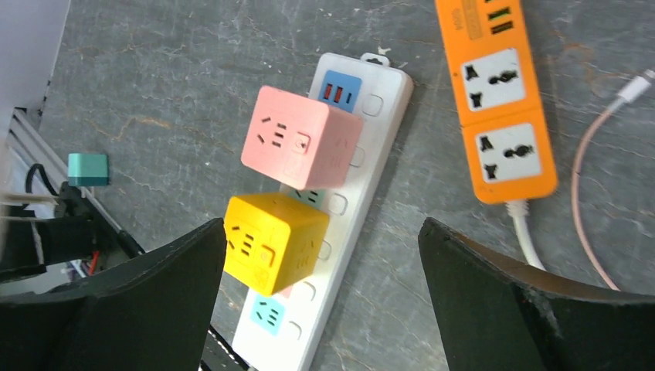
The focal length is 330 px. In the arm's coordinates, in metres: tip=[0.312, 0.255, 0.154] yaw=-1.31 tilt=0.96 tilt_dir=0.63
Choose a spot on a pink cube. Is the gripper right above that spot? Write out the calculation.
Pink cube: at (303, 133)
Where the gripper would land: (402, 203)
Gap right in the picture ≈ -0.043 m
Gap up in the picture ≈ 0.051 m
Picture right, in the arm's axes = (cos(yaw), sin(yaw)) = (cos(-1.31), sin(-1.31)) = (0.258, -0.966)
Picture up, in the arm's axes = (-sin(yaw), cos(yaw)) = (0.966, 0.258)
Move = gap right × picture right + gap up × picture up = -0.043 × (0.258, -0.966) + 0.051 × (0.966, 0.258) = (0.038, 0.055) m
Target = tip + move = (0.312, 0.255) + (0.038, 0.055) = (0.350, 0.310) m
Length of the move = √(0.038² + 0.055²) = 0.067 m
Lined up (within 0.02 m)? 0.067 ≥ 0.02, so no
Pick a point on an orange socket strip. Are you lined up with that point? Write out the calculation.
Orange socket strip: at (483, 23)
Where the gripper would land: (402, 203)
Gap right in the picture ≈ 0.062 m
Gap up in the picture ≈ 0.124 m
Picture right, in the arm's axes = (cos(yaw), sin(yaw)) = (cos(-1.31), sin(-1.31)) = (0.258, -0.966)
Picture up, in the arm's axes = (-sin(yaw), cos(yaw)) = (0.966, 0.258)
Move = gap right × picture right + gap up × picture up = 0.062 × (0.258, -0.966) + 0.124 × (0.966, 0.258) = (0.136, -0.028) m
Target = tip + move = (0.312, 0.255) + (0.136, -0.028) = (0.448, 0.227) m
Length of the move = √(0.136² + (-0.028)²) = 0.139 m
Lined up (within 0.02 m)? 0.139 ≥ 0.02, so no
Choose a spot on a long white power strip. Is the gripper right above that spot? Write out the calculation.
Long white power strip: at (278, 349)
Where the gripper would land: (402, 203)
Gap right in the picture ≈ -0.108 m
Gap up in the picture ≈ -0.139 m
Picture right, in the arm's axes = (cos(yaw), sin(yaw)) = (cos(-1.31), sin(-1.31)) = (0.258, -0.966)
Picture up, in the arm's axes = (-sin(yaw), cos(yaw)) = (0.966, 0.258)
Move = gap right × picture right + gap up × picture up = -0.108 × (0.258, -0.966) + (-0.139) × (0.966, 0.258) = (-0.162, 0.068) m
Target = tip + move = (0.312, 0.255) + (-0.162, 0.068) = (0.150, 0.323) m
Length of the move = √((-0.162)² + 0.068²) = 0.176 m
Lined up (within 0.02 m)? 0.176 ≥ 0.02, so no
